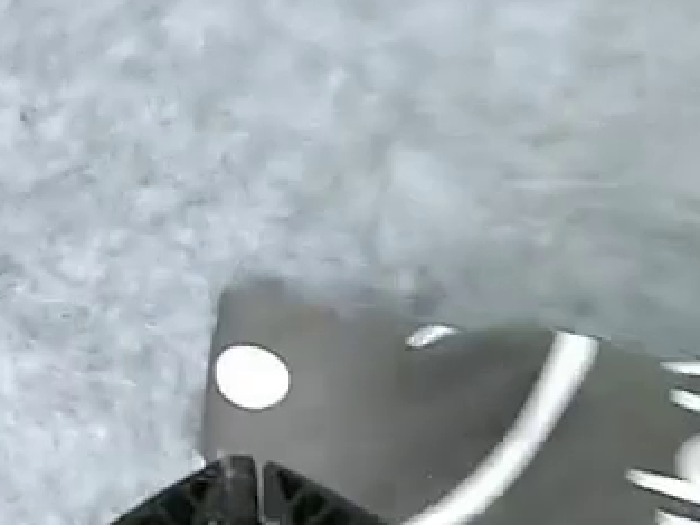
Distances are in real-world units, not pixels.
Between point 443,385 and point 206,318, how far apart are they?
43 millimetres

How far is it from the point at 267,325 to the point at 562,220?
5.6 cm

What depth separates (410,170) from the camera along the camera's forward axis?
0.589 feet

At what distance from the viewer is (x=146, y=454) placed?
0.180m

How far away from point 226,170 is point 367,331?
0.123ft

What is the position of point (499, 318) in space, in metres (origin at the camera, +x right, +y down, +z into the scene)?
(0.027, 0.010, 0.185)

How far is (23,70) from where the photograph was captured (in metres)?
0.169

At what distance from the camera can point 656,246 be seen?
18.8 centimetres

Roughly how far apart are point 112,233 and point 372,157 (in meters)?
0.047

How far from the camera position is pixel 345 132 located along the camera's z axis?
177 millimetres

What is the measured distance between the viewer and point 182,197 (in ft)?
0.572

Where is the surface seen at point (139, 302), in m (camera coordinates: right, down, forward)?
(-0.037, 0.007, 0.176)

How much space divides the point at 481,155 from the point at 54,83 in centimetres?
7.4

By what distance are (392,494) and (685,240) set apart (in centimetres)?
7.0

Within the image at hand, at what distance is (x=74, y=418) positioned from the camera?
17.7 centimetres

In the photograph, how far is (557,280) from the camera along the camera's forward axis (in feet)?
0.609

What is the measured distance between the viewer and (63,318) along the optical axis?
0.572 ft

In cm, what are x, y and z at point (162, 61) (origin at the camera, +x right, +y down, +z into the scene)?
(-3.1, -3.4, 17.1)
